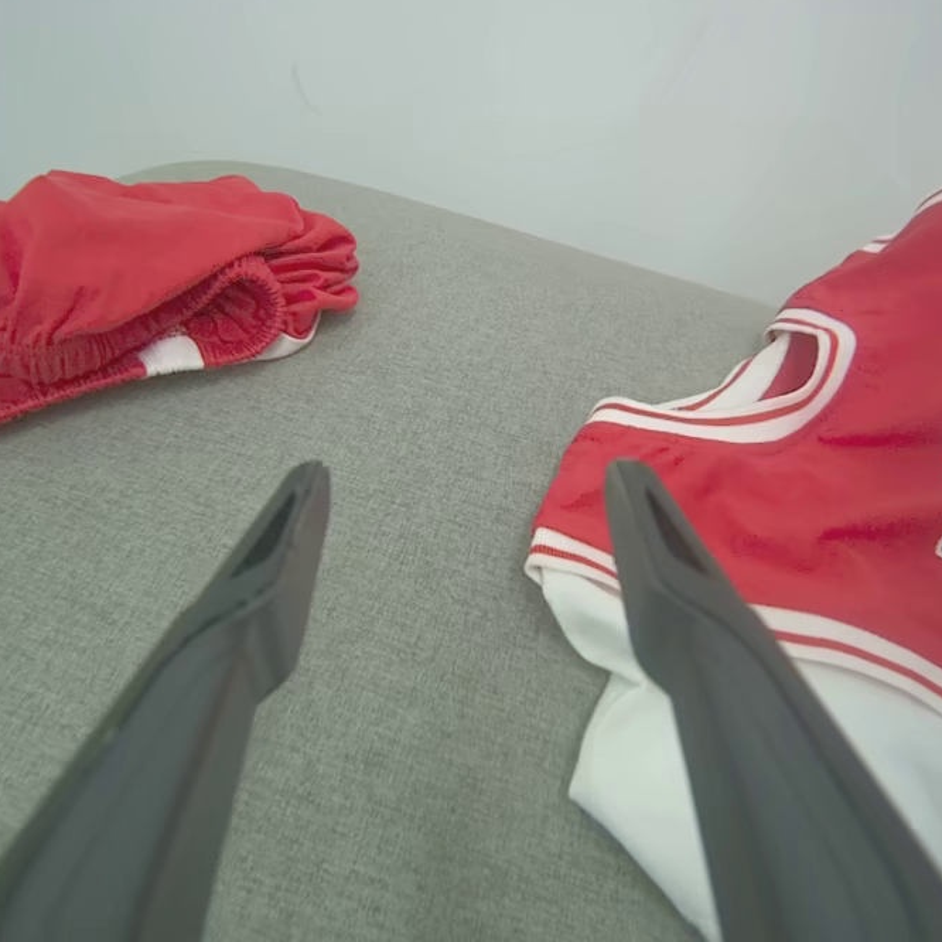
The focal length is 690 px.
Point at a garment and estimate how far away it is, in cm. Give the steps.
Pixel: (40, 296)
Edge pixels: (40, 177), (93, 389)
Apparent span = √((93 − 40)² + (389 − 177)²) = 219 px
True span ≈ 7.0 cm
Distance from the camera = focal length × true span ÷ apparent span = 690 × 7.0 ÷ 219 = 22.1 cm
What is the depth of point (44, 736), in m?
0.17
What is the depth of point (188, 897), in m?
0.06
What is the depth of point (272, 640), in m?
0.09
